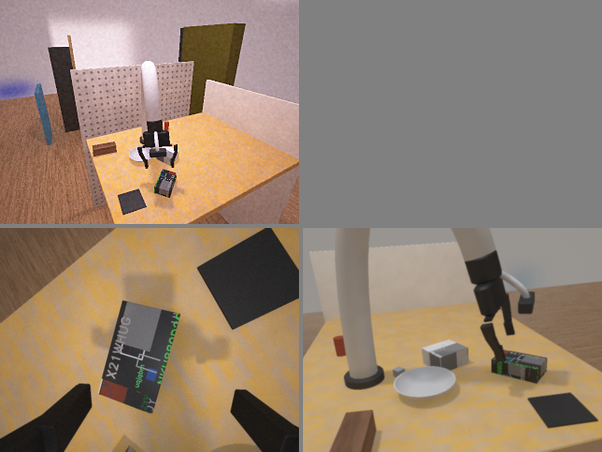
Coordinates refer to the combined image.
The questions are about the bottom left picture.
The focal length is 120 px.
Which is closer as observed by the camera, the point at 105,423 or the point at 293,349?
the point at 293,349

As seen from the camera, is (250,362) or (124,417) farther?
(124,417)

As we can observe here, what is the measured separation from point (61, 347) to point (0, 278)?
186.8 centimetres

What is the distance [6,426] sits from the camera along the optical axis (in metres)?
0.20

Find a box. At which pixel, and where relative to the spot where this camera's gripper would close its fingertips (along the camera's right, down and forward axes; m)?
(138, 355), offset (-0.020, -0.024, 0.043)

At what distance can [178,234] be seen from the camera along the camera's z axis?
15.9 cm

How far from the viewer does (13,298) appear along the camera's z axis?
1.21 metres

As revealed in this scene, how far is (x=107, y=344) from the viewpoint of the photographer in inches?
6.78

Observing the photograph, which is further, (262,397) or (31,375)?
(31,375)

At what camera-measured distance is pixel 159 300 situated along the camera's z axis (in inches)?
6.35

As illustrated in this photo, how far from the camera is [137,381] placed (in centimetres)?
12.8

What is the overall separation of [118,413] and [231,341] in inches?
6.95

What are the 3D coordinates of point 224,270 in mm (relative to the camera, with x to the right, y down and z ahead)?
(91, -84, 146)

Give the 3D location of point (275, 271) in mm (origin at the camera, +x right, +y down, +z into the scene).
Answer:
(144, -78, 137)

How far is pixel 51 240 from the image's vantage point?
3.776 feet

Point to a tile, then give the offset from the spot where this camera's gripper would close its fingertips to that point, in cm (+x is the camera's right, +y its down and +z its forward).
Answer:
(252, 278), offset (11.1, -11.3, 5.6)

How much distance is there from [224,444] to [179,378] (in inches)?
3.65

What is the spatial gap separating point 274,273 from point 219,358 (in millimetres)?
114

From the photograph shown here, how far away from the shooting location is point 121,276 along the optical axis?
170 mm
